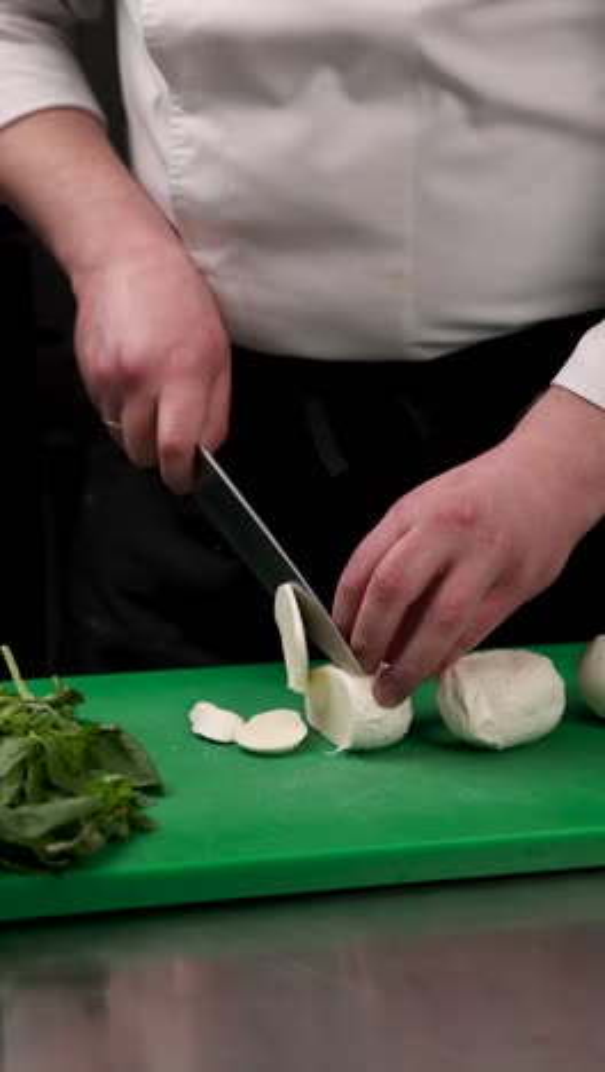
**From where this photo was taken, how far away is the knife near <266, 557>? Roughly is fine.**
1.7 meters

